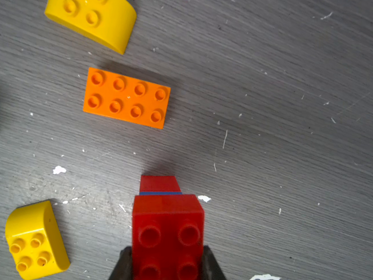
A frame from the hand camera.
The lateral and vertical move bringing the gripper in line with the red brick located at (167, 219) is 1 mm to the left and 26 mm up.
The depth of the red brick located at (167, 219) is 81 mm.
